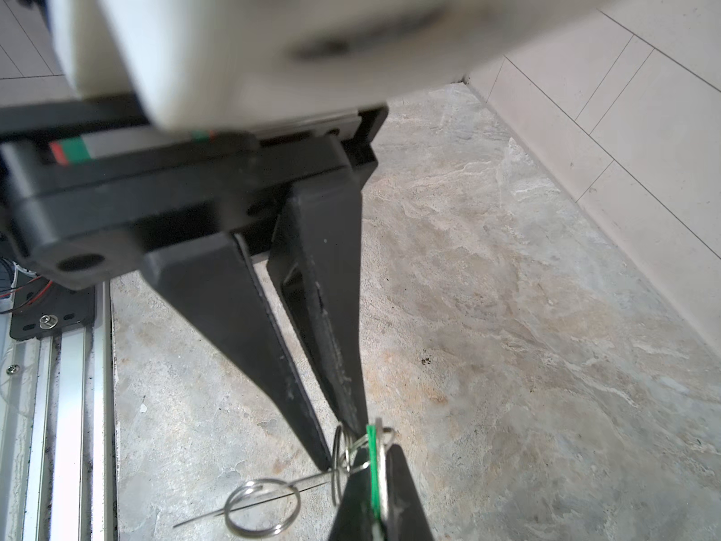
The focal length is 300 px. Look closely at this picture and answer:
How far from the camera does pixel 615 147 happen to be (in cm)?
48.9

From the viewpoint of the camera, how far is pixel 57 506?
261 millimetres

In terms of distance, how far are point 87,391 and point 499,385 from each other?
1.473ft

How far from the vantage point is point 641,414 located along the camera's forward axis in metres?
0.345

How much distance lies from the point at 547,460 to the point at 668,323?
0.293 metres

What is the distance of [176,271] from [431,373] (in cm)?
33.1

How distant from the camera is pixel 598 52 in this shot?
490mm

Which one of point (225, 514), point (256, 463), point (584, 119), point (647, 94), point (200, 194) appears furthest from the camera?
point (584, 119)

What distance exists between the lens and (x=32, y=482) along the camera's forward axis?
0.880 feet

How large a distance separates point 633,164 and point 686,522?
44.7cm

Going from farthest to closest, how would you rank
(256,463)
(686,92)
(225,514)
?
(686,92) > (256,463) > (225,514)

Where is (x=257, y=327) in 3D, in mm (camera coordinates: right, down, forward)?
(-26, 14, 77)

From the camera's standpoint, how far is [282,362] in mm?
81

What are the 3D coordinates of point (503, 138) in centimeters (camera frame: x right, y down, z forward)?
(28.7, -24.5, 61.8)

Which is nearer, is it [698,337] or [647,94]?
[698,337]

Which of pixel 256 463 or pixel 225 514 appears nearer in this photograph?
pixel 225 514

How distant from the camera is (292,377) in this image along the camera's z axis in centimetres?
8.3

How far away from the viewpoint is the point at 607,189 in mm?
511

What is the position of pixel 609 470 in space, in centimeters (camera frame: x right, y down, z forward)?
(27.4, 20.6, 30.9)

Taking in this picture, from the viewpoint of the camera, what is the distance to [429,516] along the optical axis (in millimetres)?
277

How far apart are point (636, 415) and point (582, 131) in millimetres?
434

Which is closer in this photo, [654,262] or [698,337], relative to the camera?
[698,337]

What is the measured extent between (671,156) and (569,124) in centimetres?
16.7
